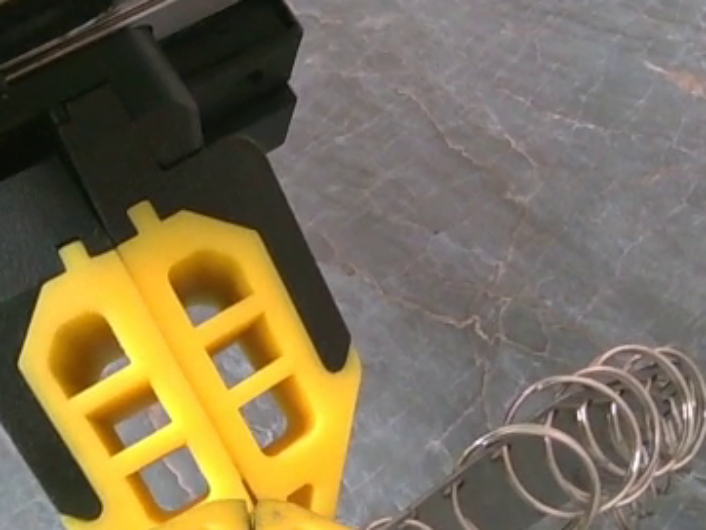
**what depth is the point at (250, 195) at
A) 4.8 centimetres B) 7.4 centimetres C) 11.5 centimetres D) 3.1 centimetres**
C) 11.5 centimetres

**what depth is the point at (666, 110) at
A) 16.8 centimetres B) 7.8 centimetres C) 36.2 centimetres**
C) 36.2 centimetres

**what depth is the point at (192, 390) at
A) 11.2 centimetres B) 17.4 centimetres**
A) 11.2 centimetres

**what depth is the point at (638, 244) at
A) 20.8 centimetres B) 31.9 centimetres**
B) 31.9 centimetres

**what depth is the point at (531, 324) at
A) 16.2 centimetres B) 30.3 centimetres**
B) 30.3 centimetres

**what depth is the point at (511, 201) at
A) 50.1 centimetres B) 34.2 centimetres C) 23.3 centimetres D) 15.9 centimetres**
B) 34.2 centimetres

